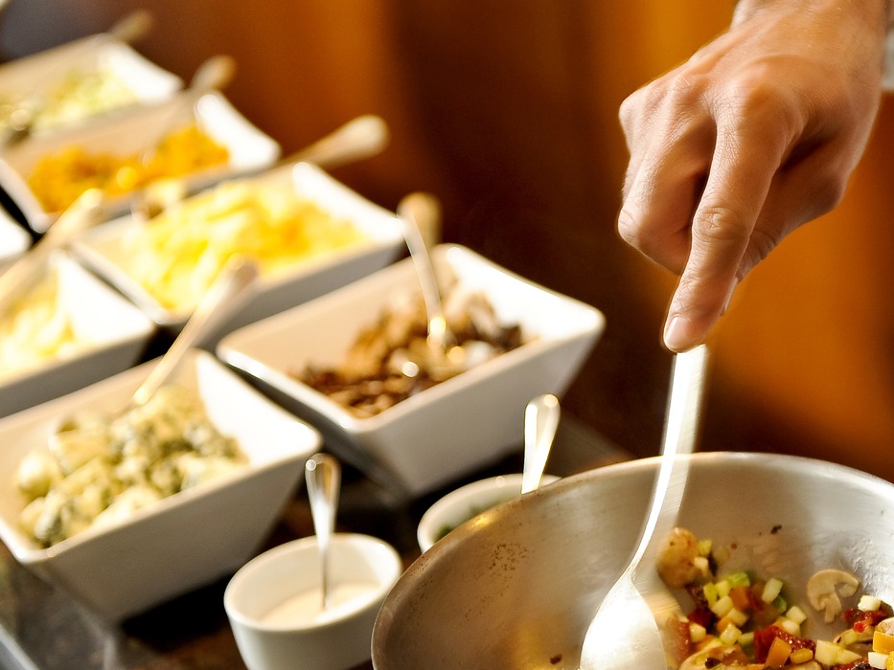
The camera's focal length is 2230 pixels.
How far does the serving spoon seen at (646,602) lie from the point of view of this shot? Answer: ~33.2 inches.
How far does the small round white bowl seen at (323,635) lie from the point of view of this shot? Answer: ~37.9 inches.
How far does the white square bowl seen at (160,527) lie from the point of view of this shot? Answer: ~41.0 inches.
How far does the spot at (617,533) lie from the point of view of this shot? Answer: ~34.4 inches.
How far does the spot at (808,190) lie from the point of view of this shot? Answer: ~36.3 inches.
How far does the spot at (19,615) lie from the point of view of this shot? Answer: ~42.5 inches.
Tell me how far into the scene the spot at (798,192) sits, measured from the camera. Answer: ~36.1 inches.
So how far is the serving spoon seen at (646,602) from the small round white bowl seen at (323,635)? Answer: ~7.2 inches.
